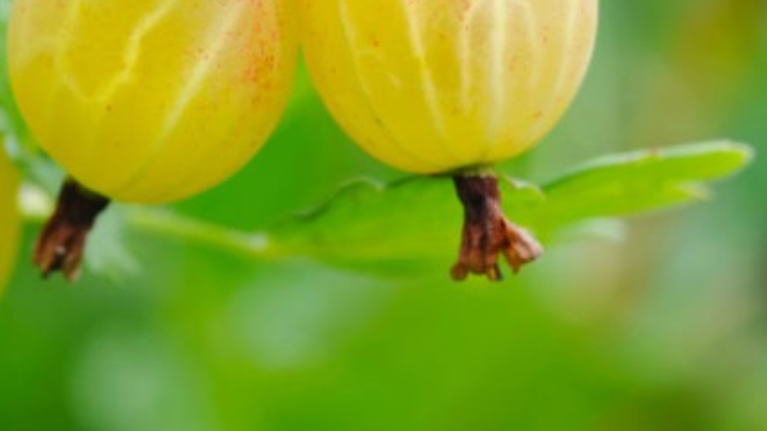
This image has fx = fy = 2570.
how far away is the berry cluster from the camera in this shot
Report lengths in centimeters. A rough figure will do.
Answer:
13 cm.
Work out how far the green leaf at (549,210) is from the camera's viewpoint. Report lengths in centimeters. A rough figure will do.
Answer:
15 cm.
